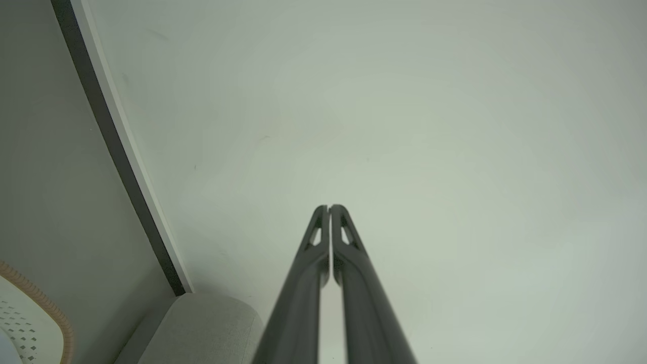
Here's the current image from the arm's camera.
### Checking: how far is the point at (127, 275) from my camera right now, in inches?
Depth: 24.6 in.

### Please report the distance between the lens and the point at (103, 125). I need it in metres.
0.530 m, roughly.

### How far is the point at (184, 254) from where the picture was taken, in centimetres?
I'd estimate 73.4 cm.

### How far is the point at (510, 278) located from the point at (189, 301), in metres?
roughly 0.966 m

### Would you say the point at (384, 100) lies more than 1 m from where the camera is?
no

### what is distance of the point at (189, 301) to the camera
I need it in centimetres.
Somewhere near 66.6 cm.

